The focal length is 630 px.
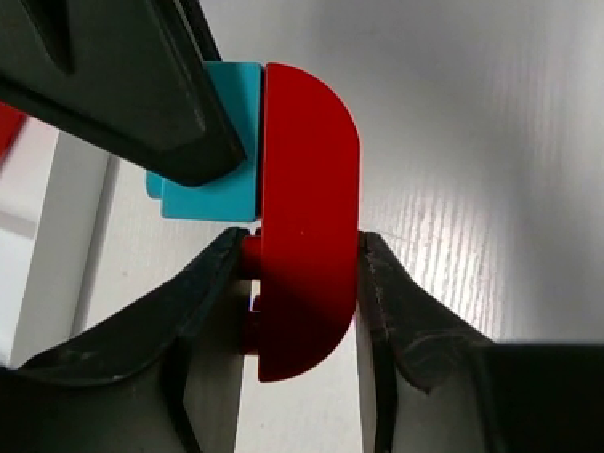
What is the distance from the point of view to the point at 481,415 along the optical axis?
4.1 centimetres

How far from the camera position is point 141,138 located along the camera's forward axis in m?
0.118

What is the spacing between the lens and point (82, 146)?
333 millimetres

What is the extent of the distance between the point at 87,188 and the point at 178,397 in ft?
0.932

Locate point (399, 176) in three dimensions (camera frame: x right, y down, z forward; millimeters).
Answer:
(42, -22, 271)

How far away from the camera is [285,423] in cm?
29.3

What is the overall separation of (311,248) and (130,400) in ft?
0.232

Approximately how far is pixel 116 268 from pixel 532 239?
21.6 cm

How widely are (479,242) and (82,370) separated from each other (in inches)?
8.15

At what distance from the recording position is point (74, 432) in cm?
5.2

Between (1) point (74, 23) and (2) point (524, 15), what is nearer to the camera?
(1) point (74, 23)

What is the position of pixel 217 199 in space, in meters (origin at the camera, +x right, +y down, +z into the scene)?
(-0.017, -0.006, 0.128)

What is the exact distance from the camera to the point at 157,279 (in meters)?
0.331

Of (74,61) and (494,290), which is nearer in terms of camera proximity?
(74,61)

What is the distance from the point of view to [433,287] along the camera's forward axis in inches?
10.33

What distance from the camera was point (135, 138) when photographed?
118 millimetres

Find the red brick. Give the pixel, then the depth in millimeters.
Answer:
(306, 186), 126 millimeters

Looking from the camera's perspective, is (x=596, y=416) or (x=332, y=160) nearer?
(x=596, y=416)
